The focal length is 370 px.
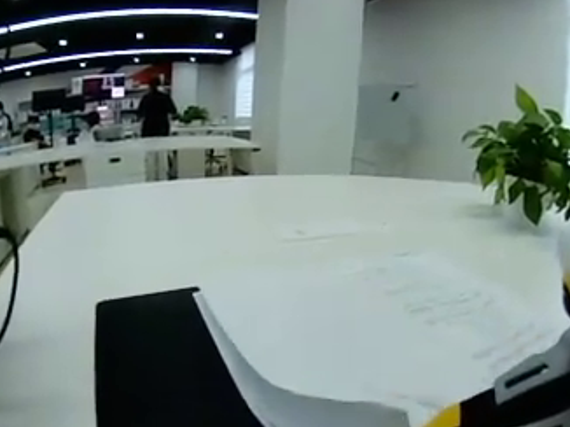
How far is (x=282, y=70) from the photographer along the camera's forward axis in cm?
278.9

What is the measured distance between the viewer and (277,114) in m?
2.918

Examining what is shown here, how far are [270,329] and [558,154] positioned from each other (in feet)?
2.928

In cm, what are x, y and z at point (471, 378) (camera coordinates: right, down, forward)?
(15.7, 13.0, 25.4)

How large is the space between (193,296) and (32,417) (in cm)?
22.0

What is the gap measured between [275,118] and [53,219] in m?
2.426

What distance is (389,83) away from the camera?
3.688 meters

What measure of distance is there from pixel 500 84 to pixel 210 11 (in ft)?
12.821

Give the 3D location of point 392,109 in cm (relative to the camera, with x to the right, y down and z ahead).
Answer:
(103.2, -104.6, 340.4)

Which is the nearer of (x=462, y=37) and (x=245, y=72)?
(x=462, y=37)

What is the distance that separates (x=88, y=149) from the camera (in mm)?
2186

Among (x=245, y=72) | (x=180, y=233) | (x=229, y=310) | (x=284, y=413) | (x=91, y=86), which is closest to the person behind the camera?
(x=284, y=413)

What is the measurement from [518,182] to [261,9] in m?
3.043

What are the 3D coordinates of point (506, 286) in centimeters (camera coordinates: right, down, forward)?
(32.7, 9.2, 46.5)

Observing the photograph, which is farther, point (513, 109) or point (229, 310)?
point (513, 109)

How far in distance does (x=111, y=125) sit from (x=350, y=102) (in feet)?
8.348

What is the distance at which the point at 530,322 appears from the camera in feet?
1.123

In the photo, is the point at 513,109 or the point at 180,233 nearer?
the point at 180,233

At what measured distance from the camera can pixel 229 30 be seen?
20.610 feet

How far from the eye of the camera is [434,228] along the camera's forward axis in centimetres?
73.4

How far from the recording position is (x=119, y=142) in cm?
258.2

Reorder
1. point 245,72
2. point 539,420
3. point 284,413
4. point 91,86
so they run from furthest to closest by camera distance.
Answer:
point 245,72 > point 91,86 > point 284,413 > point 539,420

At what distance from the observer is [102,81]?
4.417 meters
